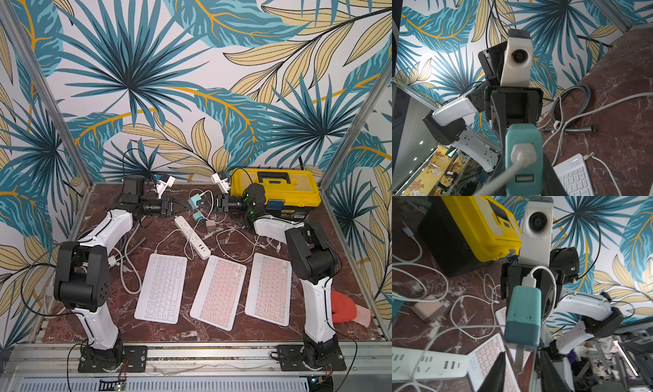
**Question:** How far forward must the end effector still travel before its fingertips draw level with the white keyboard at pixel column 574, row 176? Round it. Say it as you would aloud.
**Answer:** Twelve centimetres

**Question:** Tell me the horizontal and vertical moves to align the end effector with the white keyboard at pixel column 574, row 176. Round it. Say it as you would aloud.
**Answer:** Right: fourteen centimetres, down: twenty-three centimetres

